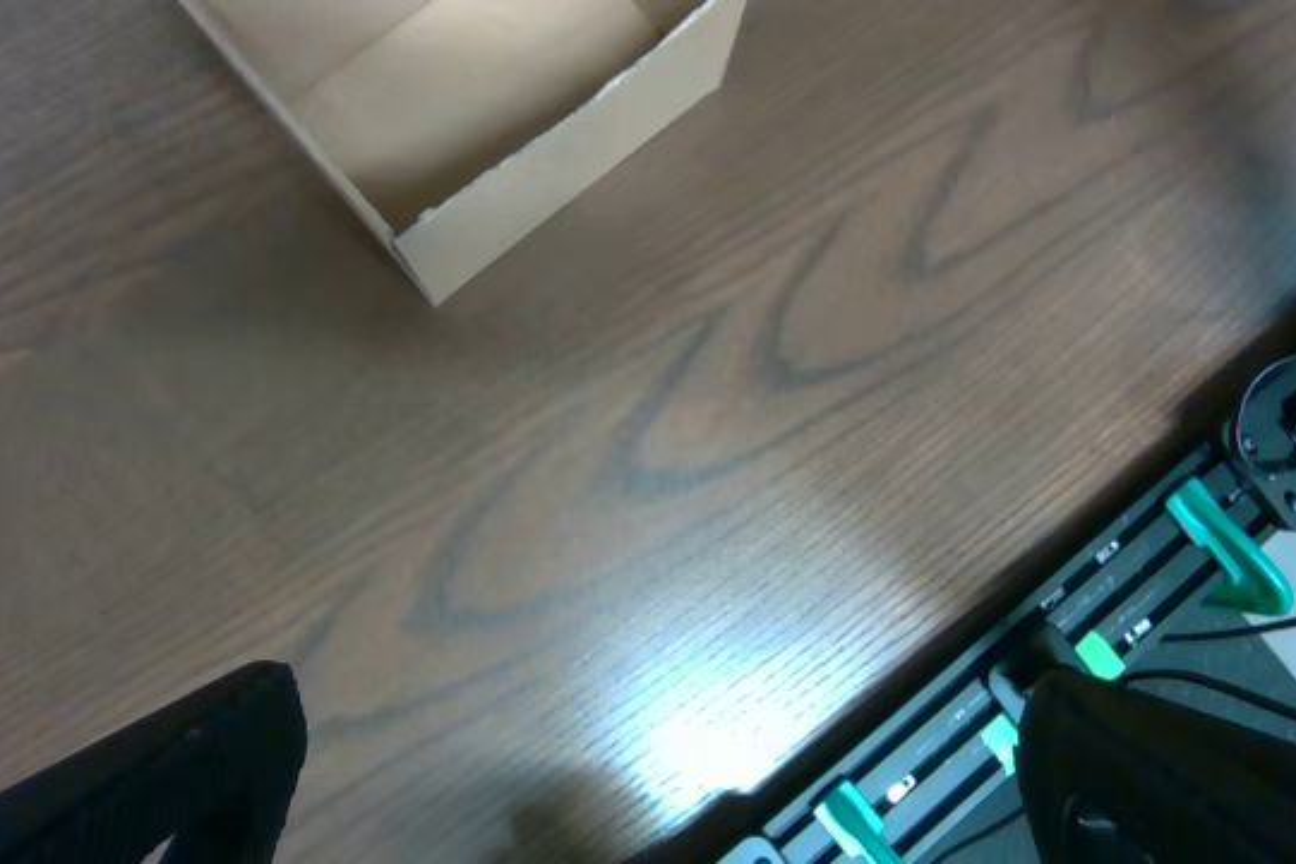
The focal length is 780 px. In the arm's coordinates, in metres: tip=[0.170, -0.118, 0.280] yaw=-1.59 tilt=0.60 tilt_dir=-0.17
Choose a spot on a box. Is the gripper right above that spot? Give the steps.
Box: pixel (462, 106)
Going straight down, the gripper lands at: (594, 580)
Gap right in the picture ~ -0.073 m
Gap up in the picture ~ 0.241 m
Picture right, in the arm's axes = (cos(yaw), sin(yaw)) = (cos(-1.59), sin(-1.59)) = (-0.019, -1.000)
Picture up, in the arm's axes = (-sin(yaw), cos(yaw)) = (1.000, -0.019)
Move = gap right * picture right + gap up * picture up = -0.073 * (-0.019, -1.000) + 0.241 * (1.000, -0.019) = (0.242, 0.068) m
Target = tip + move = (0.170, -0.118) + (0.242, 0.068) = (0.412, -0.050) m
Distance to move = sqrt(0.242**2 + 0.068**2) = 0.251 m
Lined up (within 0.02 m)? 0.251 >= 0.02, so no
